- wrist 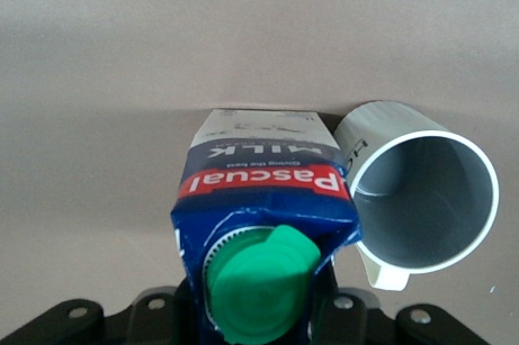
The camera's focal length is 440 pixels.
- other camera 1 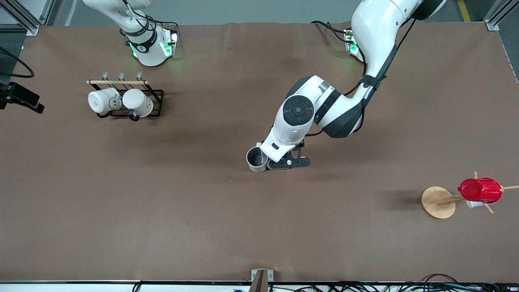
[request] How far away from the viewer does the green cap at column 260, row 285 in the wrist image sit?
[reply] Roughly 4.8 in
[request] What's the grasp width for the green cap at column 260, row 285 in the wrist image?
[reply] Roughly 1.2 in
